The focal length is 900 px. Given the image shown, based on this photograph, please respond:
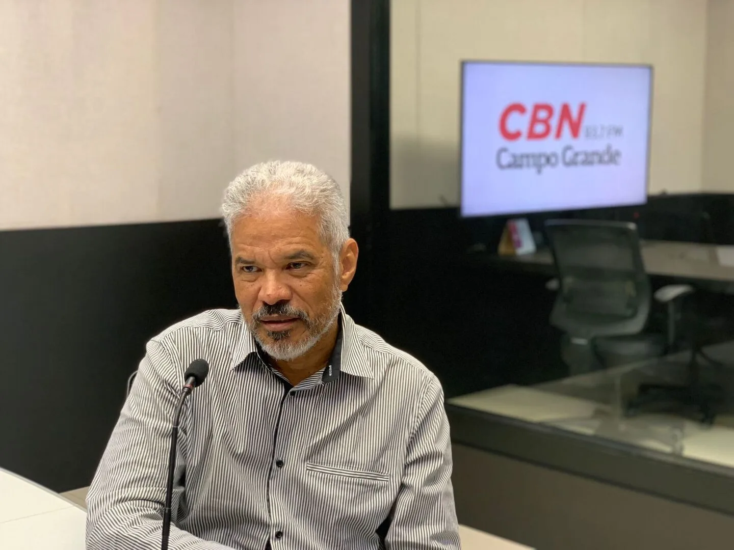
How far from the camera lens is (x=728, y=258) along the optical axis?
2.78 metres

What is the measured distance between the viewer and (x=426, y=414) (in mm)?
1672

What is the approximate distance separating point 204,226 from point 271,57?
2.57ft

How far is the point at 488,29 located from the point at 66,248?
1742mm

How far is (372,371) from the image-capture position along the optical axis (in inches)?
66.1

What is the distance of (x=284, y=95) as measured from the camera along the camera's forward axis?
379 cm

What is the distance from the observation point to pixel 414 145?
3.57m

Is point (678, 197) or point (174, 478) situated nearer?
point (174, 478)

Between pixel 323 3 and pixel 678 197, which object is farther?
pixel 323 3

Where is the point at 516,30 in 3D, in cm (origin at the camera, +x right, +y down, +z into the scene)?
(54, -89, 328)

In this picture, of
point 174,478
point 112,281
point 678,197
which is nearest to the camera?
point 174,478

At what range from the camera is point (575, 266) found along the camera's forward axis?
3.30 meters

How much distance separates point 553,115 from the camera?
3.24 metres

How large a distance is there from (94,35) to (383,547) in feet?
8.03

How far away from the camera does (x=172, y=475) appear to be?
1.39m

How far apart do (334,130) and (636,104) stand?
1238mm

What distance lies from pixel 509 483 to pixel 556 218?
3.25 ft

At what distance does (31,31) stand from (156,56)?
0.52 m

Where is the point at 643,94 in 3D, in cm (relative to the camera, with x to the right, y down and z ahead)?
(89, -58, 290)

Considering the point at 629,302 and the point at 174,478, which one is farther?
the point at 629,302

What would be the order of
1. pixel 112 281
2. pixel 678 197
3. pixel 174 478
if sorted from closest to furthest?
pixel 174 478
pixel 678 197
pixel 112 281

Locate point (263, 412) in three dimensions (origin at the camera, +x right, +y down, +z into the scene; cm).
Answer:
(-19, 25, 166)

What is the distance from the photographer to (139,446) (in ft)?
5.20
